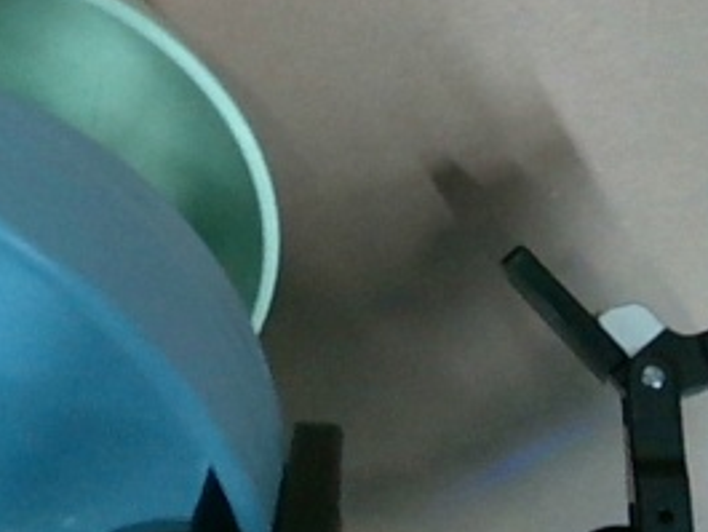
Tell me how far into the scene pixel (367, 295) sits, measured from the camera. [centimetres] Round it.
Approximately 29 cm

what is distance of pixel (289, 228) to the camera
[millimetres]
Approximately 273 mm

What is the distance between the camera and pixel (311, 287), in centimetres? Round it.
Approximately 29 cm

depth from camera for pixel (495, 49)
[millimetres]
Approximately 255 mm

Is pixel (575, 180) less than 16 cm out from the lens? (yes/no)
No

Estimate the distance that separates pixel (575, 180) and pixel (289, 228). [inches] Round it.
Approximately 3 in

